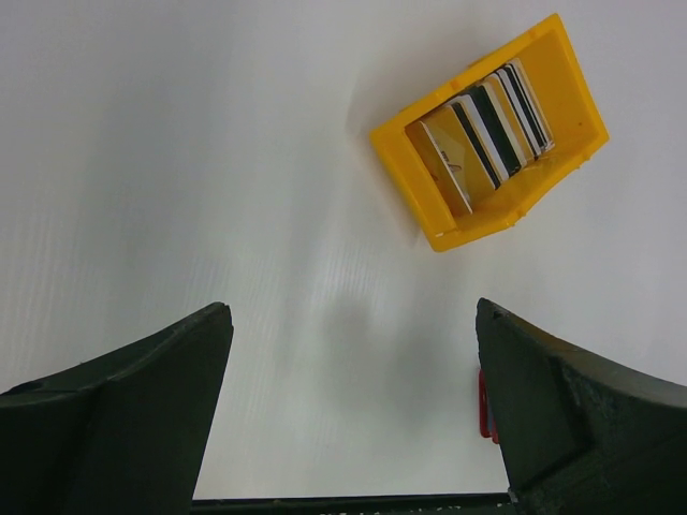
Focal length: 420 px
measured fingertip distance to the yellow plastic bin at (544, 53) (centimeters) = 33.2
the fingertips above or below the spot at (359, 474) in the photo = above
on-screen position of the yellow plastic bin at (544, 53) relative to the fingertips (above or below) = above
